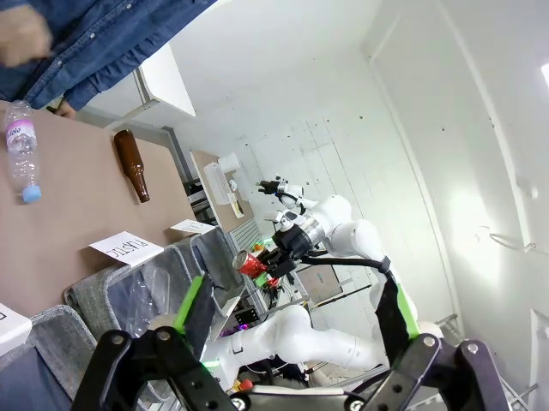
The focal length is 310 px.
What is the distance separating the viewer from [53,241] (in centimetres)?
42.4

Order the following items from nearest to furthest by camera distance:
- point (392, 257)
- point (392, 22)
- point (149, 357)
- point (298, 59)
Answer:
point (149, 357), point (392, 22), point (298, 59), point (392, 257)

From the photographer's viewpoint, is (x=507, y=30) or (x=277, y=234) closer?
(x=277, y=234)

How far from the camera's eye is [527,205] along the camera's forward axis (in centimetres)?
162.7

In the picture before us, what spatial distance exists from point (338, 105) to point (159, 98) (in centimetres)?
263.2

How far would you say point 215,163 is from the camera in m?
2.313

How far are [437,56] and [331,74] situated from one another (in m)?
1.548

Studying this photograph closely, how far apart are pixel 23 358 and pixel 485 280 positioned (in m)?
3.357

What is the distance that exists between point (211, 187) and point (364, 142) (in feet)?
6.860

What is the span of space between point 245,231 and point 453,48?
7.081ft

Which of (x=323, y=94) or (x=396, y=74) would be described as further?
(x=323, y=94)

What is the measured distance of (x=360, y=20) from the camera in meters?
2.631

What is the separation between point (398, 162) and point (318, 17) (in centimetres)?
184.5

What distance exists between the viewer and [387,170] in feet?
11.185

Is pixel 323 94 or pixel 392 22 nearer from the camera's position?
pixel 392 22

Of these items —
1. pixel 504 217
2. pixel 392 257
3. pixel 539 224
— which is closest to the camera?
pixel 539 224

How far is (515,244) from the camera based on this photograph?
1.899m

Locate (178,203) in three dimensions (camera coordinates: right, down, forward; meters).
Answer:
(-0.318, -0.023, 1.005)

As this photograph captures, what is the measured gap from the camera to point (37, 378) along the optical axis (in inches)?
10.92

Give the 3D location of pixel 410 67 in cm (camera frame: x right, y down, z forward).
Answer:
(126.6, -133.3, 250.0)

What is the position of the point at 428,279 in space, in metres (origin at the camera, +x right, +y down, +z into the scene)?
(1.908, 0.860, 3.474)

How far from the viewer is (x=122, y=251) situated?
505 mm

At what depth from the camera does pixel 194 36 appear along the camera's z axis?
2138 millimetres
